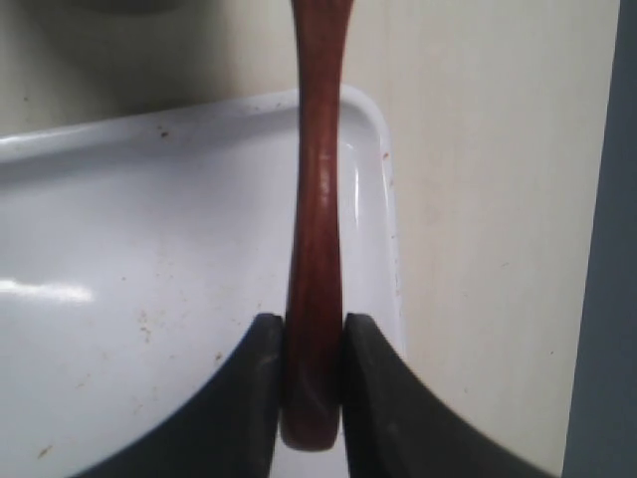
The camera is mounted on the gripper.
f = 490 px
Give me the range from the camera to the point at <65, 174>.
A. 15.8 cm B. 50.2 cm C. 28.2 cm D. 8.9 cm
A
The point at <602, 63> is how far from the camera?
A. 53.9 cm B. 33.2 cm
B
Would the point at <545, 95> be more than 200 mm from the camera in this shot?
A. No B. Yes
B
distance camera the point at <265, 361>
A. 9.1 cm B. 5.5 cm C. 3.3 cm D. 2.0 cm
A
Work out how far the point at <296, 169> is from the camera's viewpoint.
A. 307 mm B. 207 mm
B
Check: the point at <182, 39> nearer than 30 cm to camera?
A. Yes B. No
A
